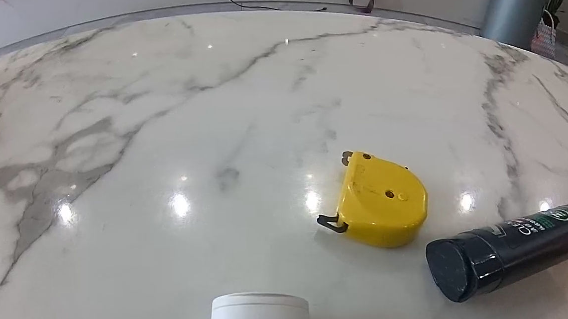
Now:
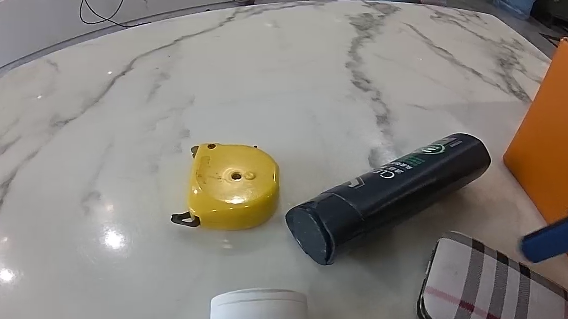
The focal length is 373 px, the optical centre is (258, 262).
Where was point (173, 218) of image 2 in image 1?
[319, 218]
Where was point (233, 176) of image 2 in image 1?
[386, 193]
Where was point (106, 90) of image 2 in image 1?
[247, 68]
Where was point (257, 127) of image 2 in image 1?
[401, 147]
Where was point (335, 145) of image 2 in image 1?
[470, 185]
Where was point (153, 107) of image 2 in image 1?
[298, 98]
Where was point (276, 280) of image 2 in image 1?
[406, 306]
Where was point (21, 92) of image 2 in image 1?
[151, 46]
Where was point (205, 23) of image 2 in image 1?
[349, 26]
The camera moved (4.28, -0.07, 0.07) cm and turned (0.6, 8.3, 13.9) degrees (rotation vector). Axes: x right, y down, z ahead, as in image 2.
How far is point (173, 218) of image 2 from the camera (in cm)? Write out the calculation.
Match in image 1: (319, 218)
Lens distortion: small
Without the rotation = (319, 218) rotated by (-0.6, -8.3, -13.9) degrees = (253, 216)
Shift in x = 253 - 173 = 80 px
Pixels from centre = 253 - 258 = -5 px
Depth = (focal length * move right - pixels from centre * move ahead) / shift = (373 * 4.28 - (-5) * 0.07) / 80 = (1596.44 - (-0.35)) / 80 = 1596.79 / 80 = 20.0 cm
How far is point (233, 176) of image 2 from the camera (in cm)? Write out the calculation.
Match in image 1: (386, 193)
Lens distortion: too large to triangulate
Depth by eye: about 19.3 cm
